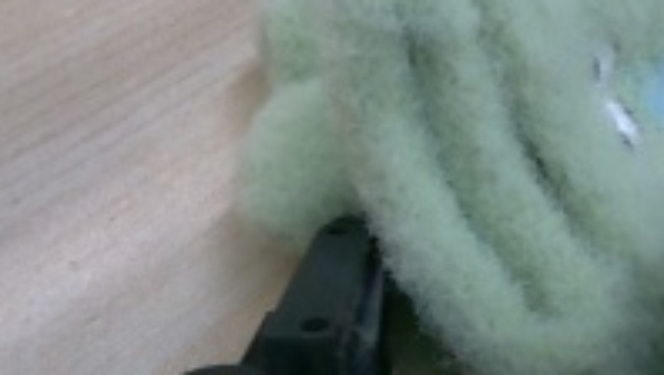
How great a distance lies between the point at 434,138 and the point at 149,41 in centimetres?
6.5

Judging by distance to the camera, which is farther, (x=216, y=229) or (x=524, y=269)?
(x=216, y=229)

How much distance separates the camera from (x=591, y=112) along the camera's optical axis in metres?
0.08

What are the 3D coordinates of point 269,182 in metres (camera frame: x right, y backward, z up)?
(-0.008, -0.106, 0.001)

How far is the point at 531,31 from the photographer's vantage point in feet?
0.28

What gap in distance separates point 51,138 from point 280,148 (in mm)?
38

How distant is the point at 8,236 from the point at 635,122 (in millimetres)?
89

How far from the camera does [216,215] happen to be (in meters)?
0.12

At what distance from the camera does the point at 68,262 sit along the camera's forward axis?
11.2 centimetres

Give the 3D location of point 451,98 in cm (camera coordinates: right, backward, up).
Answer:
(1.4, -8.4, 1.0)

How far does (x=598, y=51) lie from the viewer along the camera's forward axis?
0.321ft

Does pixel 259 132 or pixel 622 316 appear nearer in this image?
pixel 622 316

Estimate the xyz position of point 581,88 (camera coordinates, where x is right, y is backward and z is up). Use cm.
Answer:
(3.1, -8.7, 1.2)

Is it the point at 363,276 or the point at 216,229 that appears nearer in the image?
the point at 363,276

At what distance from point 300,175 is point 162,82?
4.1 centimetres

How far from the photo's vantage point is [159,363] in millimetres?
109

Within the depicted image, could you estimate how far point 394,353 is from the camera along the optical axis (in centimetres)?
9.1

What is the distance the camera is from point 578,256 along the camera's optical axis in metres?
0.08

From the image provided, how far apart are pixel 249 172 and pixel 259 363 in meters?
0.05

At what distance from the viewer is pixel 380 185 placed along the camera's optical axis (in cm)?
8.6
